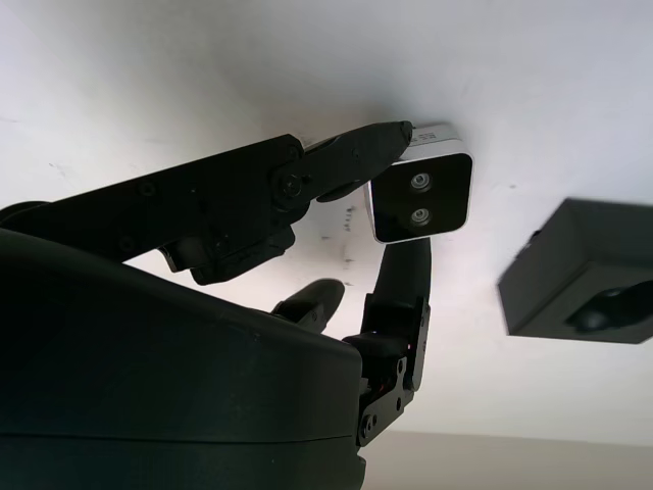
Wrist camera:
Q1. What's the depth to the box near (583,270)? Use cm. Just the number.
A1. 18.1

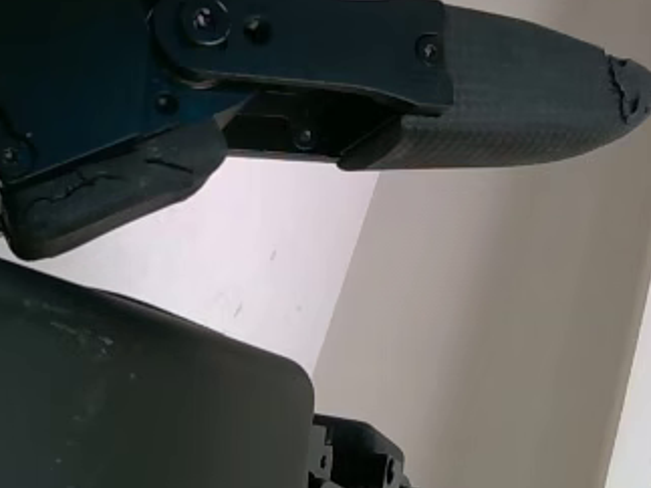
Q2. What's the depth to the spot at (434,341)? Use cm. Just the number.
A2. 72.3

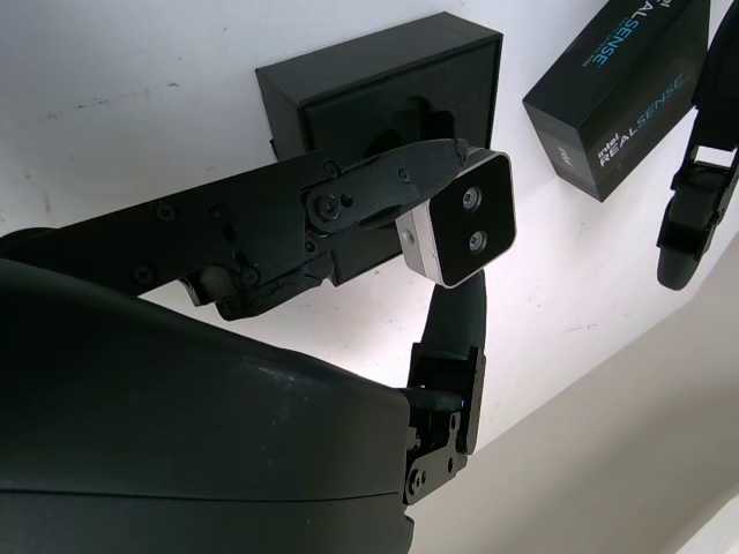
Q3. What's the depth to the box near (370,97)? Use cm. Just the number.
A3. 15.1

